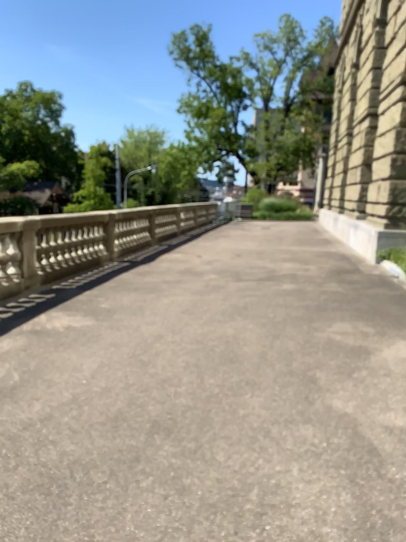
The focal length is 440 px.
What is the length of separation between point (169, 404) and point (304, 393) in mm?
990

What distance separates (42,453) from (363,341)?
3.04 meters

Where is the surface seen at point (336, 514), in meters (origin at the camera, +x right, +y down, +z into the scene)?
(0.62, 1.15, 2.04)

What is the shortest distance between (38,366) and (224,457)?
195 centimetres

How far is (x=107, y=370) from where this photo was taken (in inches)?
143

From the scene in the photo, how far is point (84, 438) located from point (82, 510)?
0.60 m

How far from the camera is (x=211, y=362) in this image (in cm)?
381

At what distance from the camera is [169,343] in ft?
14.2

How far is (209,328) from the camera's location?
15.8 ft

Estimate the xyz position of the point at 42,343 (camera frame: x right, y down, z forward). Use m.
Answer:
(-1.59, 0.77, 4.39)

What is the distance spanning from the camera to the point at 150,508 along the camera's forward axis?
209 cm

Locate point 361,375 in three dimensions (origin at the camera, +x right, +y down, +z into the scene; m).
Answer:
(1.28, 0.88, 3.53)

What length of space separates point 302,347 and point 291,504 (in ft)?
6.93

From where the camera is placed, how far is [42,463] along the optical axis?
94.3 inches

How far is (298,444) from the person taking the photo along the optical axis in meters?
2.59

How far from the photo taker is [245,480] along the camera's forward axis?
2.28 metres

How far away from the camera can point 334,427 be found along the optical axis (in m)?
2.78
